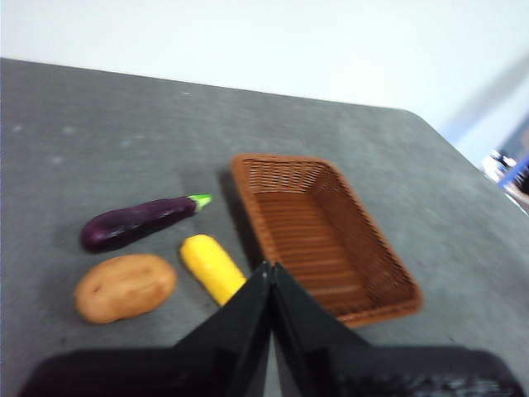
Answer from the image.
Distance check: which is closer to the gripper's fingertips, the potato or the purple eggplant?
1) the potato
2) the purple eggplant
1
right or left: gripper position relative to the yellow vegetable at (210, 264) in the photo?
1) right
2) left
1
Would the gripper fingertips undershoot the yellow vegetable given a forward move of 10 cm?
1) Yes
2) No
1
